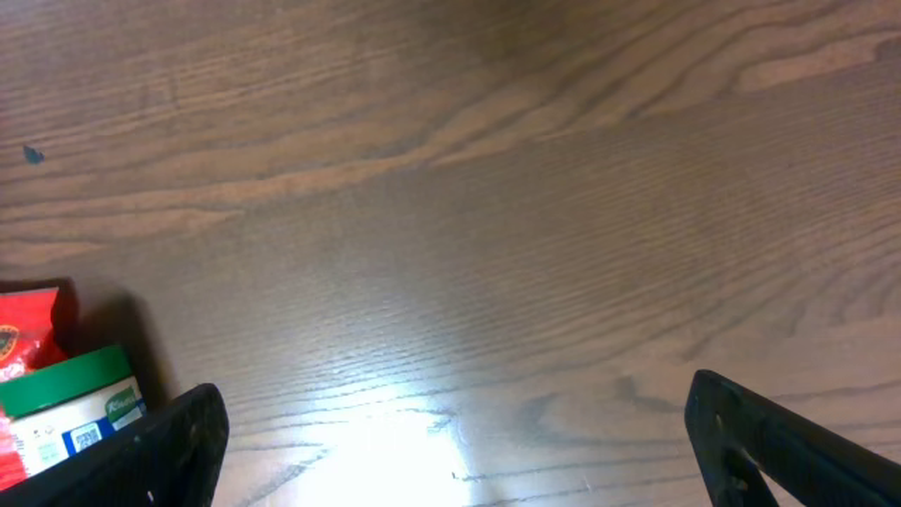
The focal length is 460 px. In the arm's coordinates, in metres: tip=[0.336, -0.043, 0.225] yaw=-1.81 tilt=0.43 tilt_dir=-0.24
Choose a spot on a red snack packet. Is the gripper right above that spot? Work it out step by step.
Red snack packet: pixel (30, 351)
Spot straight below the gripper: (448, 301)
Gap right in the picture: about -0.281 m
Gap up in the picture: about -0.033 m
Picture right, in the arm's axes = (cos(yaw), sin(yaw)) = (cos(-1.81), sin(-1.81)) = (-0.237, -0.972)
Picture up, in the arm's axes = (-sin(yaw), cos(yaw)) = (0.972, -0.237)
Move = gap right * picture right + gap up * picture up = -0.281 * (-0.237, -0.972) + (-0.033) * (0.972, -0.237) = (0.035, 0.281) m
New position = tip + move = (0.336, -0.043) + (0.035, 0.281) = (0.371, 0.238) m
Distance to move = sqrt(0.035^2 + 0.281^2) = 0.283 m
Lined up (within 0.02 m)? 0.283 >= 0.02, so no
